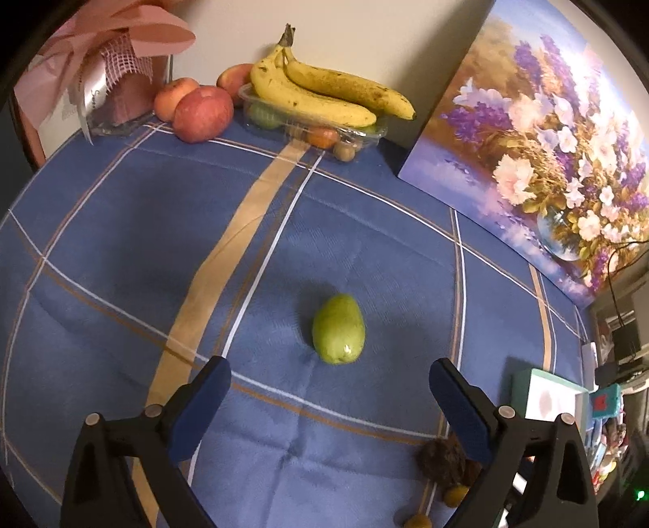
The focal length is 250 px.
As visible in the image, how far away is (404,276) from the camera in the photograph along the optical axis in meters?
0.23

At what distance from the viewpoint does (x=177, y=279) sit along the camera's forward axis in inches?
6.62

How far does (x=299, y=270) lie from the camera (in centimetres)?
20.2

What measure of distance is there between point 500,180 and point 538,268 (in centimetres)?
20.7

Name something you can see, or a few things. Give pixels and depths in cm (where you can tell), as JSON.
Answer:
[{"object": "clear container", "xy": [365, 134]}, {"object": "green pear", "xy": [338, 329], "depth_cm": 15.8}, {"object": "tabletop", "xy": [365, 227], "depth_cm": 24.3}]

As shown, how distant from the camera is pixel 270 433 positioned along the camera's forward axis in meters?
0.14

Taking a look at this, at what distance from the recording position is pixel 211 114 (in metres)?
0.21

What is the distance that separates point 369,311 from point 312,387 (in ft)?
0.26

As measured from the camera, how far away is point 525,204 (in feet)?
0.89

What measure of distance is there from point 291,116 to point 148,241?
20.4 cm

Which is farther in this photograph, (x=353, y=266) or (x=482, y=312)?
(x=482, y=312)

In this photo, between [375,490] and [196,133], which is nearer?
[375,490]

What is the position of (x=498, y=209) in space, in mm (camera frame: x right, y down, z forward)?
(251, -112, 293)

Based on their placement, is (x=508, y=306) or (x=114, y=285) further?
(x=508, y=306)

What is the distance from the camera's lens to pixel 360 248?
230mm

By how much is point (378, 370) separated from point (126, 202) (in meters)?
0.28

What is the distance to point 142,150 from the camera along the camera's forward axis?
0.684ft

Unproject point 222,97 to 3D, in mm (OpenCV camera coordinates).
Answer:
(-122, -218, 210)
